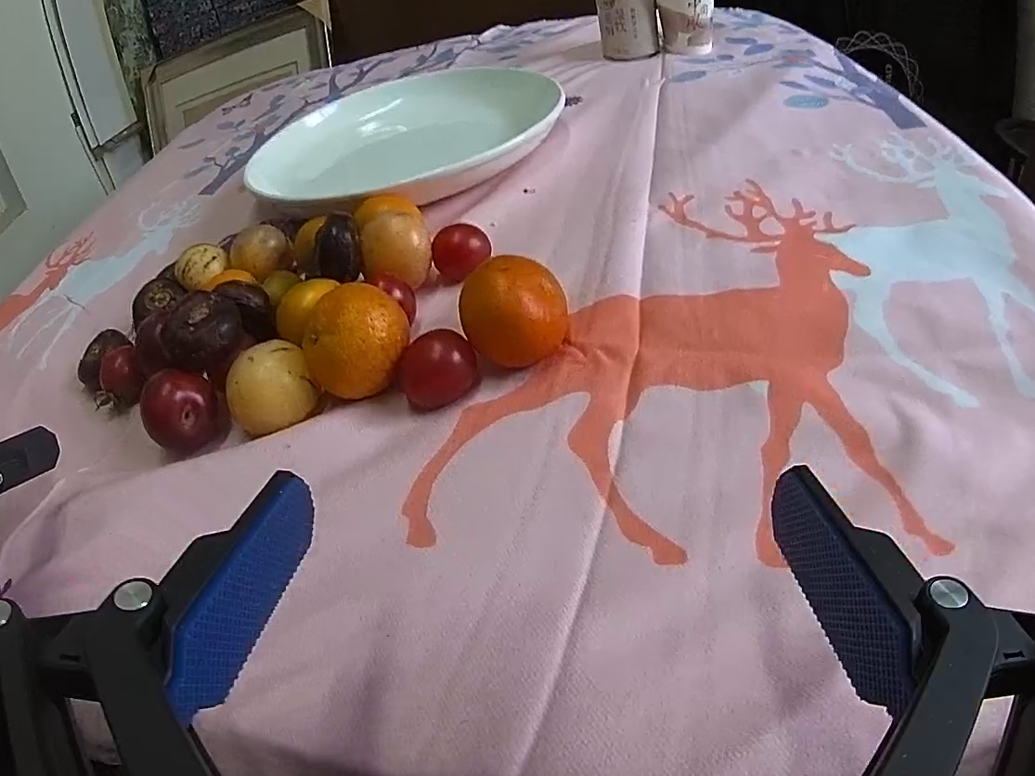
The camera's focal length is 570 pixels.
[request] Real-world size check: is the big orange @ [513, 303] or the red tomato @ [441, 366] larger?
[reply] the big orange
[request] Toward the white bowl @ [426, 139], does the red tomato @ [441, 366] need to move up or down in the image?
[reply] up
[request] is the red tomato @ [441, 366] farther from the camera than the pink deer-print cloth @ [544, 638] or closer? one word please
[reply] farther
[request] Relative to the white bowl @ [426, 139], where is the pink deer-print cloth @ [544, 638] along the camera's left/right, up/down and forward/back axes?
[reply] right by 9.8 cm; down by 23.0 cm; back by 31.2 cm
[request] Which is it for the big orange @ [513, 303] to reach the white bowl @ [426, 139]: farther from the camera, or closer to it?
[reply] farther
